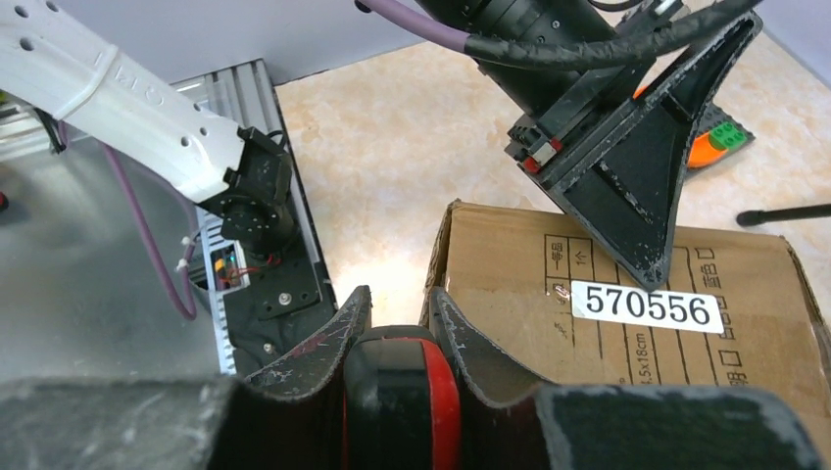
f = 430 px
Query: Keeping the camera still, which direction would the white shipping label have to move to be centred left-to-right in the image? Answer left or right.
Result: Left.
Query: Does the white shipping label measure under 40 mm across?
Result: Yep.
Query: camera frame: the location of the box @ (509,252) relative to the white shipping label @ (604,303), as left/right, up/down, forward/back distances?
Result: Left 44 mm; up 25 mm; forward 14 mm.
